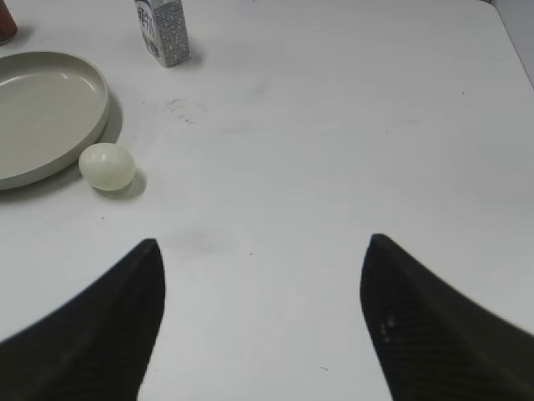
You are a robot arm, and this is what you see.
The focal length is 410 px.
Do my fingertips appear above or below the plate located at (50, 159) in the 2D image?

Below

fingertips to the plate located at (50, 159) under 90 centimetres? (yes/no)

Yes

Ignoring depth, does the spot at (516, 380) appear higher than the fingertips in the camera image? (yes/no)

No

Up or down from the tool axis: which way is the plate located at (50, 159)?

Down

